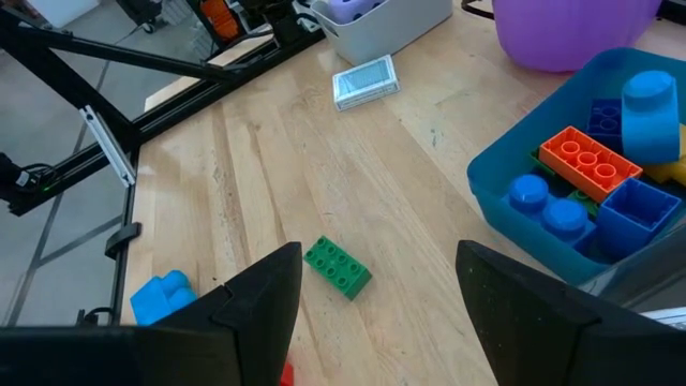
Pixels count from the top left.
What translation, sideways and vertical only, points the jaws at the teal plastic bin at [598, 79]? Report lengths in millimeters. Go 220 mm right and 45 mm up.
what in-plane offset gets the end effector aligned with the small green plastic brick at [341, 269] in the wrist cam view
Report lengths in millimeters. Needs 14 mm left and 123 mm down to point at the small green plastic brick at [341, 269].
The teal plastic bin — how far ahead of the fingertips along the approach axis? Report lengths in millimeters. About 233 mm, forward only.
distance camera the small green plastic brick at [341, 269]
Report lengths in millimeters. About 323 mm from the camera.
